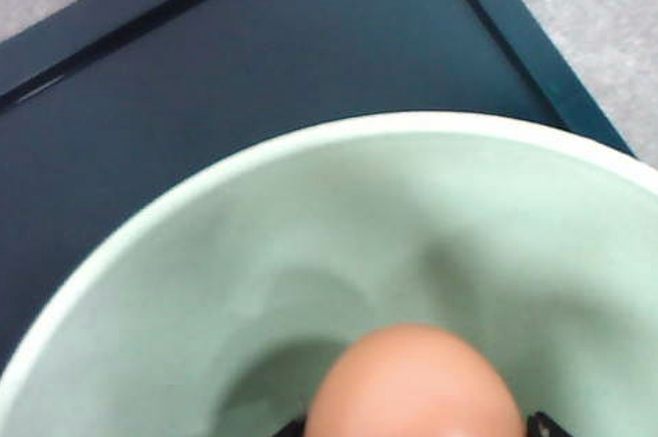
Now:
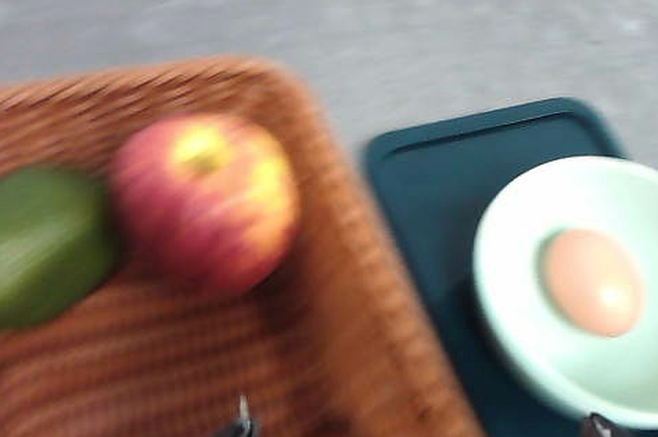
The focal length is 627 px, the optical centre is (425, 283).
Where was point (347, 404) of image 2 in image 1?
out of view
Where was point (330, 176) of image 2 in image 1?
out of view
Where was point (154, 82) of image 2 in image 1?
out of view
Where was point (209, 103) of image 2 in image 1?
out of view
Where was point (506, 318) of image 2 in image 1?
out of view
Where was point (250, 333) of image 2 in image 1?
out of view
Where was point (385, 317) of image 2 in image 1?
out of view
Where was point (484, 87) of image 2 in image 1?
out of view
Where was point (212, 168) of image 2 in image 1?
out of view
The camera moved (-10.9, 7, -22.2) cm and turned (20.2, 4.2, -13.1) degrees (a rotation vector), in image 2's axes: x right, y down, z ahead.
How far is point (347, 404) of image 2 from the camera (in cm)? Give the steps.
Same point in image 1: out of view, so can't triangulate
Estimated depth ≈ 27.9 cm
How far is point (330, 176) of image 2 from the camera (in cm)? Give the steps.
Same point in image 1: out of view, so can't triangulate
Estimated depth ≈ 28.2 cm
